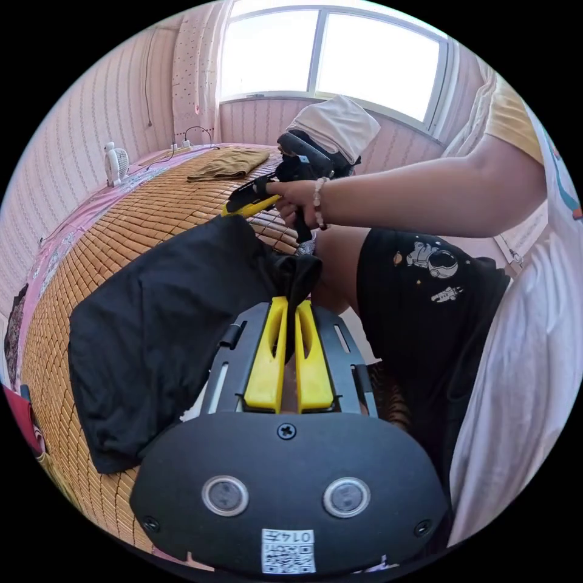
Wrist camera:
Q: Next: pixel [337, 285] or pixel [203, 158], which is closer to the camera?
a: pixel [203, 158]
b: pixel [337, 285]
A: b: pixel [337, 285]
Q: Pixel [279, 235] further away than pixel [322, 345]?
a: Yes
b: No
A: a: Yes
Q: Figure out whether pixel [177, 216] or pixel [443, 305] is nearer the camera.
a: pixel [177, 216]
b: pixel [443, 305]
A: b: pixel [443, 305]
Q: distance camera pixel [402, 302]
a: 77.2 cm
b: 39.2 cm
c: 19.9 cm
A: c: 19.9 cm
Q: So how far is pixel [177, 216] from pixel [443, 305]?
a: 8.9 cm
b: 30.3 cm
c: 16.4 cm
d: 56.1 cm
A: d: 56.1 cm
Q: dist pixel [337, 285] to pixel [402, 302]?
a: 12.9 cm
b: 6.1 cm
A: a: 12.9 cm
